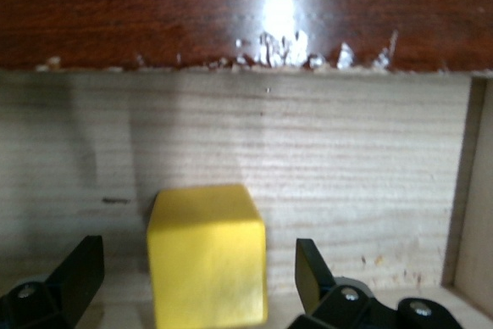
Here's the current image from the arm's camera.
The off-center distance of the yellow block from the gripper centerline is 0.3 centimetres to the right.
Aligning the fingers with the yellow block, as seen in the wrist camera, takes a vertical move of 1.7 centimetres up.
